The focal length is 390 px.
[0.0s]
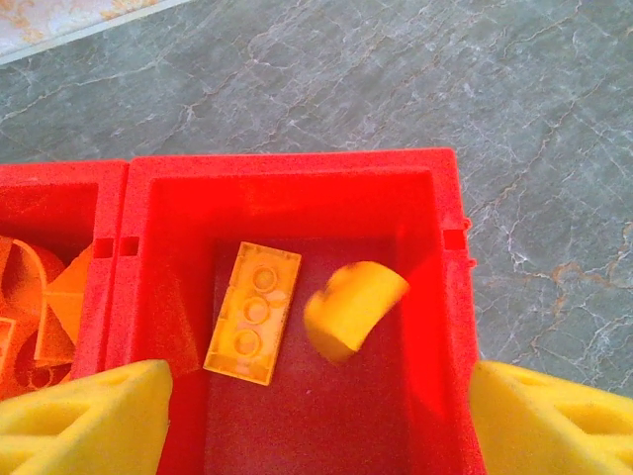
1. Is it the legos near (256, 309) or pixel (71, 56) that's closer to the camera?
The legos near (256, 309)
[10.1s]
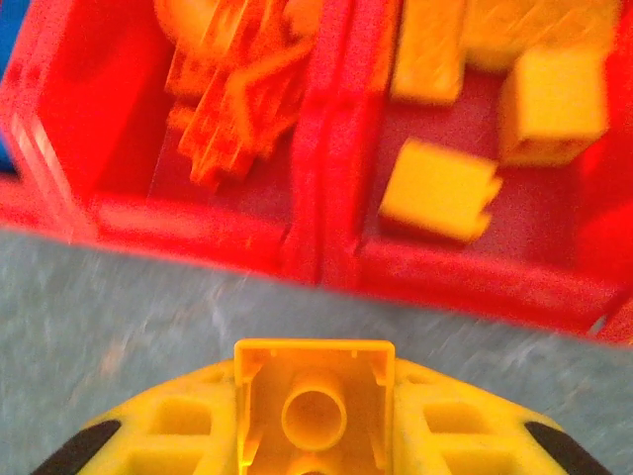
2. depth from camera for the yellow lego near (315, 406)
About 7.8 centimeters
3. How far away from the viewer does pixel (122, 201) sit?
About 16.7 centimeters
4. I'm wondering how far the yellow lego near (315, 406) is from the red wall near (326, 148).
About 7.6 centimeters
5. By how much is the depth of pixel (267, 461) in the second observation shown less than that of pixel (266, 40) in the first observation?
17.4 centimeters
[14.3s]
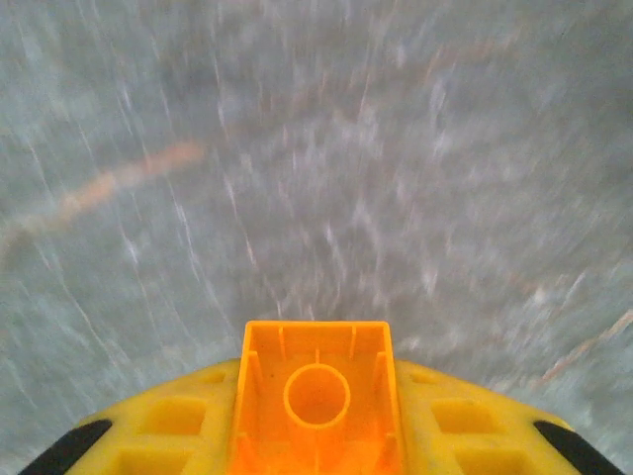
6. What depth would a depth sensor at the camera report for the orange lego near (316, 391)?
About 8.4 centimeters
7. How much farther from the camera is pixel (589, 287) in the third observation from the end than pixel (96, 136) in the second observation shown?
2.6 centimeters
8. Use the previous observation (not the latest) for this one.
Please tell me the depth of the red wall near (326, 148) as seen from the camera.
About 12.3 centimeters
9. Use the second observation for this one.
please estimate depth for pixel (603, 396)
About 16.4 centimeters
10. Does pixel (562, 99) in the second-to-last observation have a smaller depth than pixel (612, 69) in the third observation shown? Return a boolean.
False
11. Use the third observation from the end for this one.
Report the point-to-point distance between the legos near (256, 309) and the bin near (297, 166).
About 8.1 centimeters
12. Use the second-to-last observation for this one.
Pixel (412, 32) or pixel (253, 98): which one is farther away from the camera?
Pixel (412, 32)
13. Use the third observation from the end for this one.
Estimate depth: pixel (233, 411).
About 18.7 centimeters
